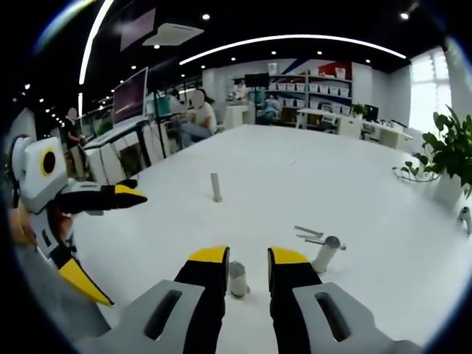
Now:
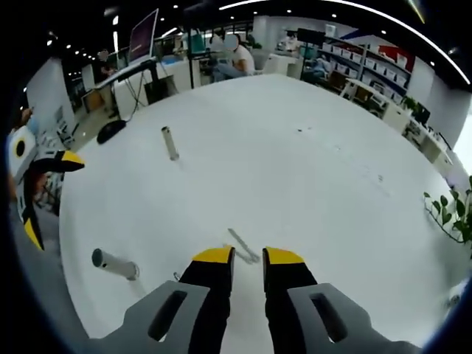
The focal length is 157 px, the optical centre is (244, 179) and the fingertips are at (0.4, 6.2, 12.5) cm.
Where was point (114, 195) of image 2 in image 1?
[175, 239]
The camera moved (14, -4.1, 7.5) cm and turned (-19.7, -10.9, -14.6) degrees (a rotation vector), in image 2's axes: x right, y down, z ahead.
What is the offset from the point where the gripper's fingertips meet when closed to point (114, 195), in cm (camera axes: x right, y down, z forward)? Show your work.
In image 1: (175, 239)
Lens distortion: too large to triangulate
Depth ≈ 20.0 cm
Right of the camera ≈ -22.4 cm
Down from the camera ≈ 2.8 cm
Offset = (right, down, depth) − fingertips = (-22.4, 2.8, 20.0) − (0.4, 6.2, 12.5) = (-22.8, -3.4, 7.5) cm
Between the fingers? no
